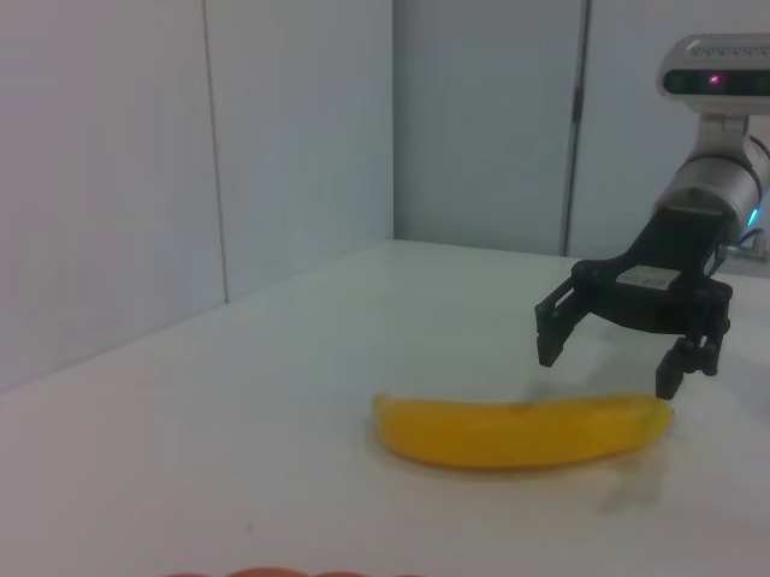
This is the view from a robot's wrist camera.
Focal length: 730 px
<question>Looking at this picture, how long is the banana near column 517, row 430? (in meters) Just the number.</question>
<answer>0.18</answer>
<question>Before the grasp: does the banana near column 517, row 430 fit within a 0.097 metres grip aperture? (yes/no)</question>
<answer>yes</answer>
